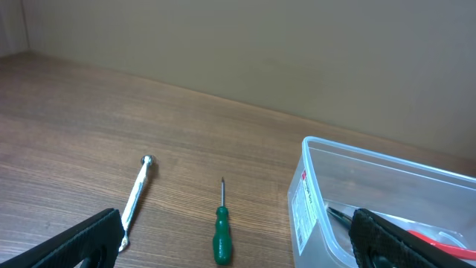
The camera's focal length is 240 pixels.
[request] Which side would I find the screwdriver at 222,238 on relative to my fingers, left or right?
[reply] left
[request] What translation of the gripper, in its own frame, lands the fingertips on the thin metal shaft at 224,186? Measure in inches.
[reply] left 0.8 in, then down 5.9 in, then forward 8.4 in
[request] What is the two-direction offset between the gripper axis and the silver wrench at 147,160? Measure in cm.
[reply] left 13.2 cm, then down 11.4 cm
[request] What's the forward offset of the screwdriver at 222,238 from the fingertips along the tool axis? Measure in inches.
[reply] 4.6 in
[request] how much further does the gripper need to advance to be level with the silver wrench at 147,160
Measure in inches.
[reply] 8.8 in
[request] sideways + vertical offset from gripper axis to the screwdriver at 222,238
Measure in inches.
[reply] left 0.7 in, then down 5.8 in
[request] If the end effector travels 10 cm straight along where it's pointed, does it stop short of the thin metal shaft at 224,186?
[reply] yes
